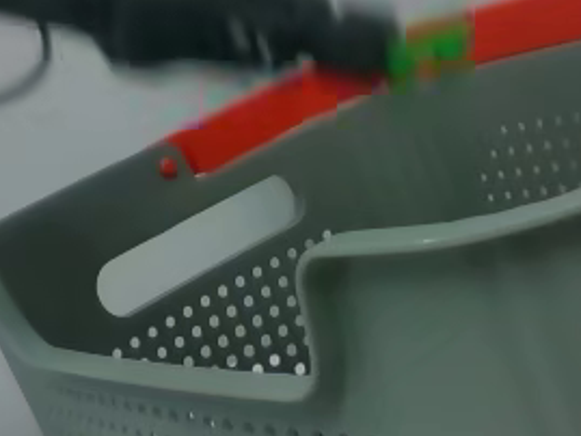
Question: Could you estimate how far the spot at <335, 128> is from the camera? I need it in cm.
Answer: 62.3

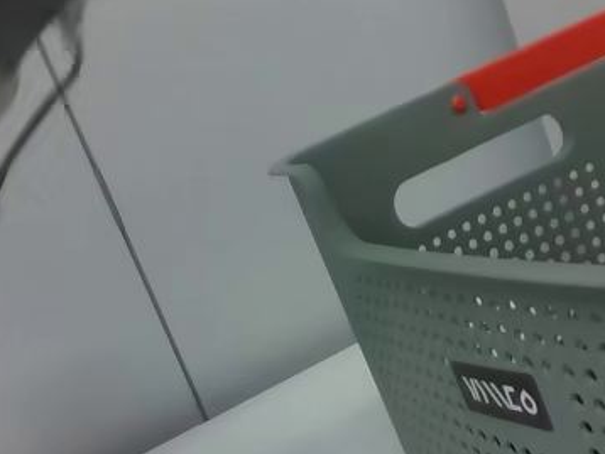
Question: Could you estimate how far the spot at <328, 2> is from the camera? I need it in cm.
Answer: 84.6

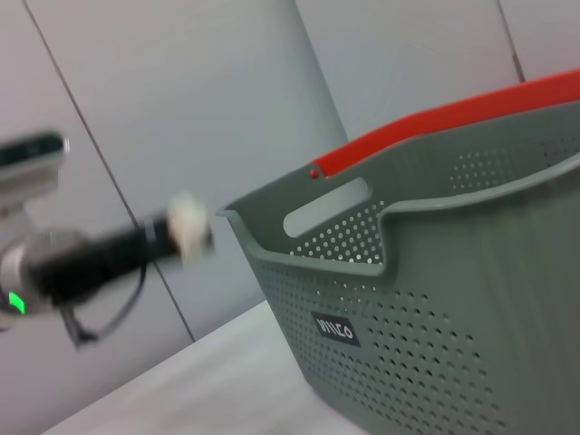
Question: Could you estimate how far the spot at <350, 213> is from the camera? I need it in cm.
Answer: 59.9

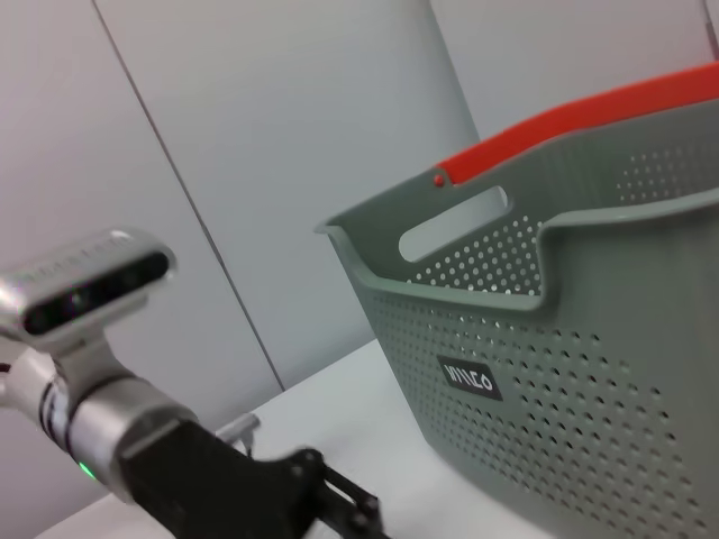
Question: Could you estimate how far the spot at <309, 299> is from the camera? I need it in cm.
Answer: 85.3

